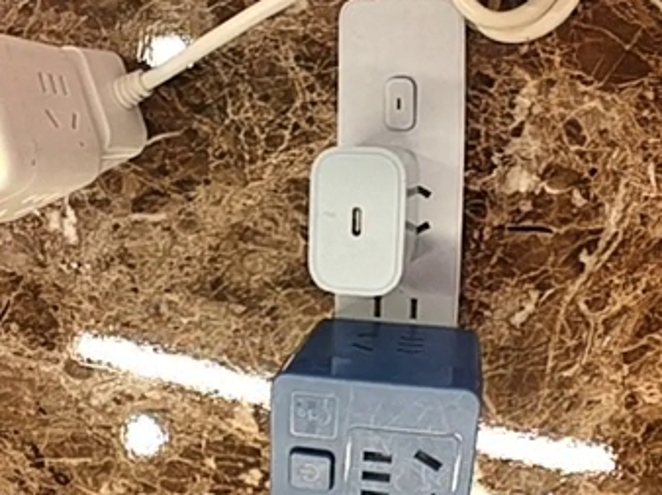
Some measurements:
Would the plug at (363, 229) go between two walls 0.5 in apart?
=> no
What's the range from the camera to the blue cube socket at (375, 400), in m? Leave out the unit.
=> 0.179
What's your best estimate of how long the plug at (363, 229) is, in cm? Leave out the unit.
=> 4.2
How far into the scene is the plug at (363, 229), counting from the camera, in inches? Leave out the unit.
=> 7.5
